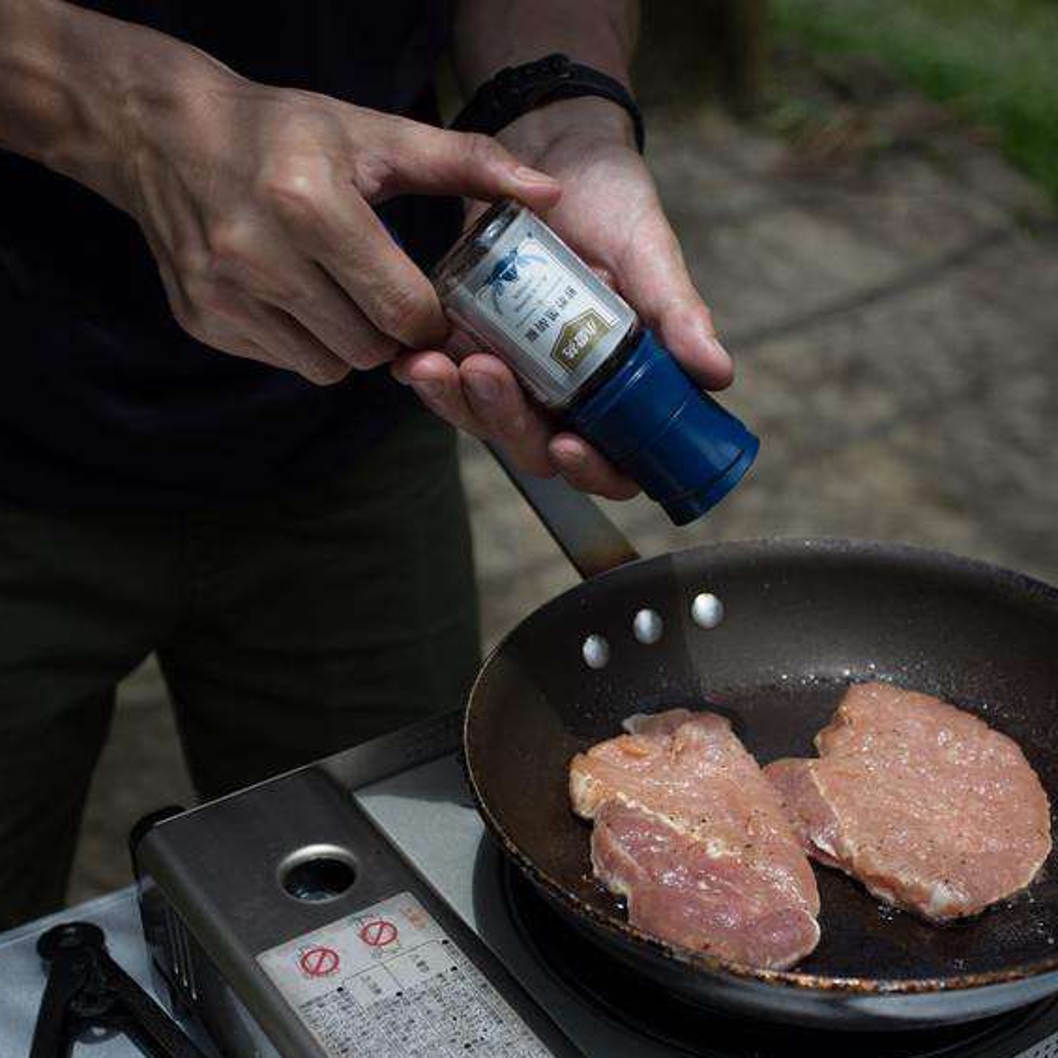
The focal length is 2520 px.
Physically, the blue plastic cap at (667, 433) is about 57 mm in length.
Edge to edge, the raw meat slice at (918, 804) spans 102 mm.
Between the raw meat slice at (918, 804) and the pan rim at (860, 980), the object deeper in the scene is the raw meat slice.
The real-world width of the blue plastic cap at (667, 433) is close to 39 mm.
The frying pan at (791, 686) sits 986 mm from the camera.
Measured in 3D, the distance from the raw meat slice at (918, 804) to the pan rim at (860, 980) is 141 mm.
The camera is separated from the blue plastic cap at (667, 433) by 869 mm.
